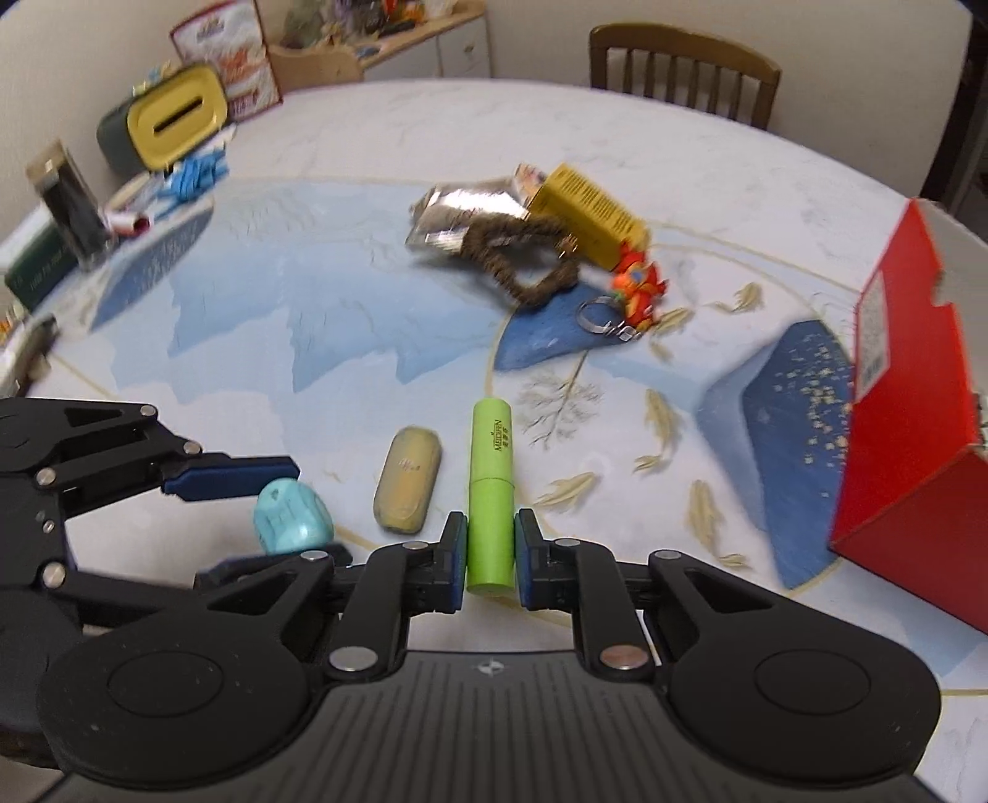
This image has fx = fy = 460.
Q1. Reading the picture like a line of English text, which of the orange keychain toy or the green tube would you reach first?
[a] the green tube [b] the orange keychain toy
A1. [a] the green tube

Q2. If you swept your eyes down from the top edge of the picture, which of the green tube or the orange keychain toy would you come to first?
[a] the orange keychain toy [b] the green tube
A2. [a] the orange keychain toy

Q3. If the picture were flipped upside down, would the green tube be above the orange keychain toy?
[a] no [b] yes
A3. [b] yes

